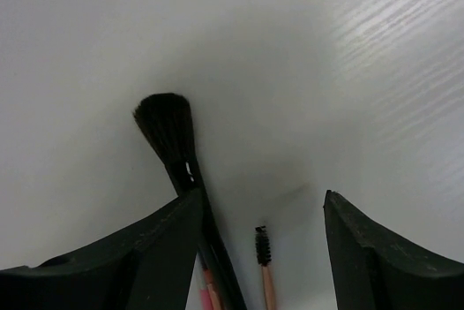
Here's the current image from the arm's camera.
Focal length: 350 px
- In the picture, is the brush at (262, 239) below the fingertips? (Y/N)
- Y.
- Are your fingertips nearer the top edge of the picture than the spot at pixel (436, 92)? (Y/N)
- N.
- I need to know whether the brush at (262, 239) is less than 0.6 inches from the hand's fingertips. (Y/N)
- N.
